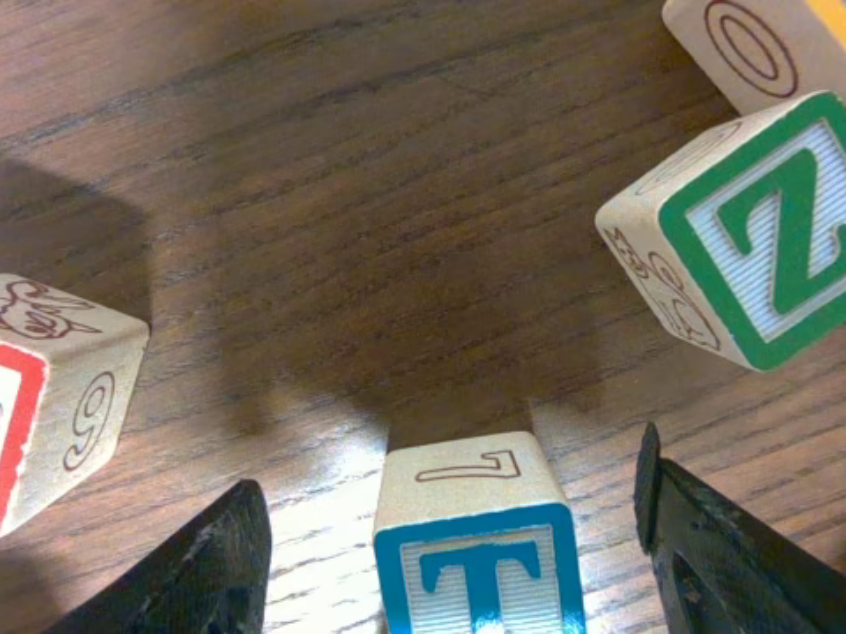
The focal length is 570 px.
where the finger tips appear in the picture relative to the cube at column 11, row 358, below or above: below
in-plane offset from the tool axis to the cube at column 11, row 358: left 5.9cm and up 3.3cm
